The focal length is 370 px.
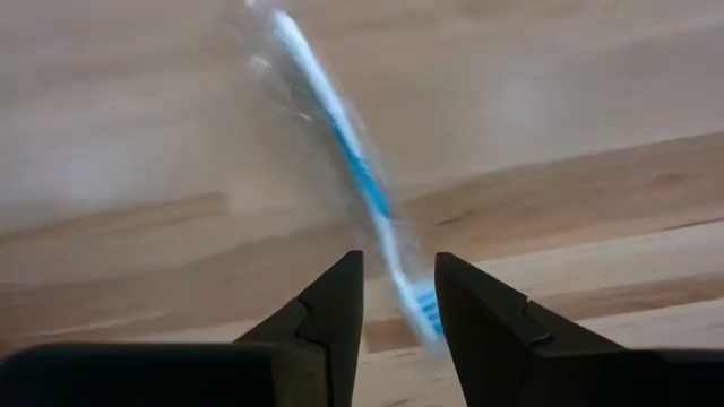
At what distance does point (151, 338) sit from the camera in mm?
185

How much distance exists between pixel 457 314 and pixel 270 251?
0.357ft

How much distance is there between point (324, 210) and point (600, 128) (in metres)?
0.126

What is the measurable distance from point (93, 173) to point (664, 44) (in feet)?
0.800

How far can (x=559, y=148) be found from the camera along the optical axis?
159 mm

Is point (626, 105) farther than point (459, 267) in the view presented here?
Yes

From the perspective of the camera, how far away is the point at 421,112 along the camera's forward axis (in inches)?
6.01

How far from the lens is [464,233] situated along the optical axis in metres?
0.171

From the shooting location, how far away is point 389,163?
0.523ft

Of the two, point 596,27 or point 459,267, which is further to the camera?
point 596,27

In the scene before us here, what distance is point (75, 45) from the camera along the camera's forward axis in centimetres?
14.0

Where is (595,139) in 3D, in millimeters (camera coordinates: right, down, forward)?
(101, -29, 158)

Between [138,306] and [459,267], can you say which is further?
[138,306]

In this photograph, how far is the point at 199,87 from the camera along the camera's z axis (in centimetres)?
14.7

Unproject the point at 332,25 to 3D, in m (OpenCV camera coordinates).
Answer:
(-0.012, -0.070, 0.141)

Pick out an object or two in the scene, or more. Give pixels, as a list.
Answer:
- clear-wrapped white-blue toothbrush (356,158)

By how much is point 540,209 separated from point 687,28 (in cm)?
9.0

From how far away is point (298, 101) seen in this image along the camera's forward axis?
0.149 meters
